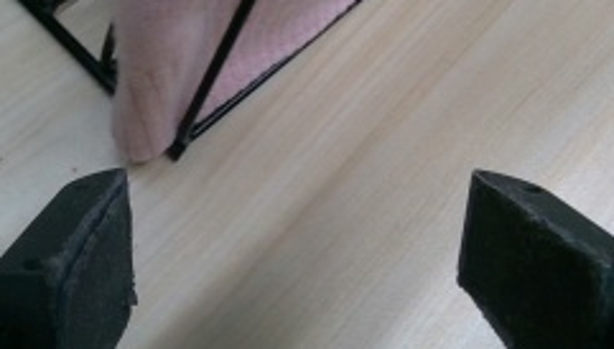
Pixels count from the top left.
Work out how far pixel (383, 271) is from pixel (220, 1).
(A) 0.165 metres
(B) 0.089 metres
B
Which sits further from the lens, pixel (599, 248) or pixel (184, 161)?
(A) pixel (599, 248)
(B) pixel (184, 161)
B
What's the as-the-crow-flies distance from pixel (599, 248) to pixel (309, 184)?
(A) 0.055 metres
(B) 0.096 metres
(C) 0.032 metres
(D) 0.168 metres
B
